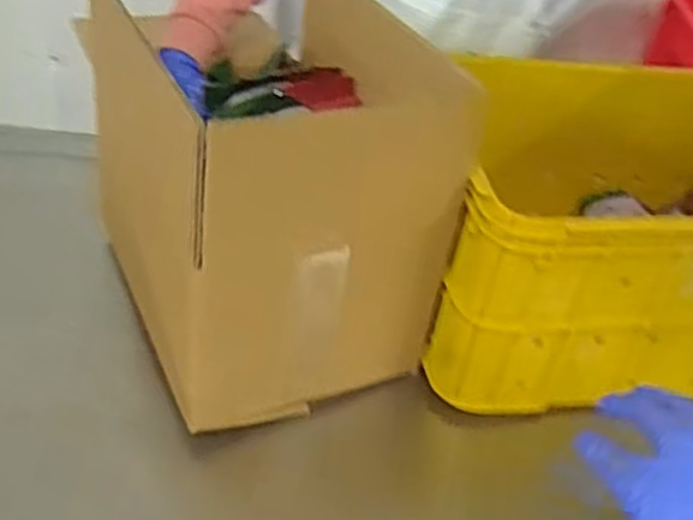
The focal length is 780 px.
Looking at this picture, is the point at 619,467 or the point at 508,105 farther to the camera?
the point at 508,105

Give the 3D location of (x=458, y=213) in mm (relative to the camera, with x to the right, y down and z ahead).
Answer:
(106, -44, 750)

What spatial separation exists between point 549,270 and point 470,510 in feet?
1.05

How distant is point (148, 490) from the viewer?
73.8 centimetres

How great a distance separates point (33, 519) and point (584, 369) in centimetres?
55.2

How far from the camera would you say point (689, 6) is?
1.35m

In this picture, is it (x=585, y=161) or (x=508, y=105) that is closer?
(x=508, y=105)

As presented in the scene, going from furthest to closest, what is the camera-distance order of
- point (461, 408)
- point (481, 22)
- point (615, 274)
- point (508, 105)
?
1. point (481, 22)
2. point (508, 105)
3. point (461, 408)
4. point (615, 274)

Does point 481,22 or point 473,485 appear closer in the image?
point 473,485

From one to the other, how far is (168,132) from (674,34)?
3.405ft

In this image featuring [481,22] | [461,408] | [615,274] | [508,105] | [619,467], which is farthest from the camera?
[481,22]

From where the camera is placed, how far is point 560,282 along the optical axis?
72.0 centimetres

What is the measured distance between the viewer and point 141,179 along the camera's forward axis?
79.5 cm

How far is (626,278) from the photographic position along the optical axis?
0.74 meters

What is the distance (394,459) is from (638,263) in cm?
33.8

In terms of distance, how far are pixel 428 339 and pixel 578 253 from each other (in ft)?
0.67

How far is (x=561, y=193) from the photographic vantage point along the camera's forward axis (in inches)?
39.97

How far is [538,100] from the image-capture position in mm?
923

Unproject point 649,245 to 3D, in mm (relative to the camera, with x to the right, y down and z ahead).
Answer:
(270, -12, 708)

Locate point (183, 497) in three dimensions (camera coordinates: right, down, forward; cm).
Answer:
(-16.5, 24.0, 76.6)

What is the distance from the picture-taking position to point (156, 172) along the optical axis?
763mm

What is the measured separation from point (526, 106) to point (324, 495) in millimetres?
501

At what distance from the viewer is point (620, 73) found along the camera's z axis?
3.232 ft
